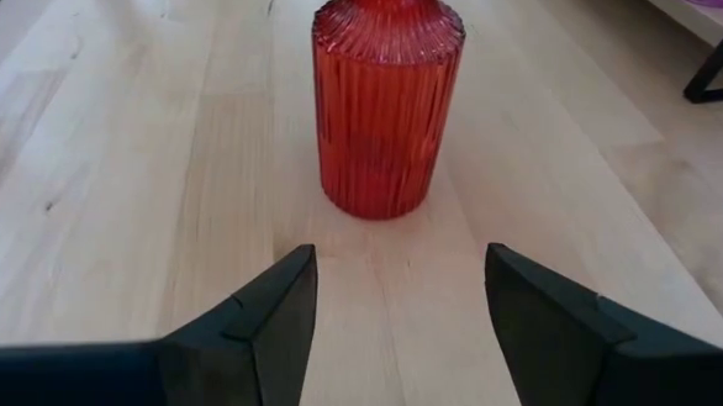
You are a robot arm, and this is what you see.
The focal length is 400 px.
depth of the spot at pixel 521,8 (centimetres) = 34.4
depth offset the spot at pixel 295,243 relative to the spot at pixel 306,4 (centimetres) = -15.3
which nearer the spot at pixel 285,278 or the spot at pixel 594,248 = spot at pixel 285,278
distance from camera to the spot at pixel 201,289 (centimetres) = 17.2
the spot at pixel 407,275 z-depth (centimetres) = 17.8
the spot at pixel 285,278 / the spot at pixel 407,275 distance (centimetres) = 10.4
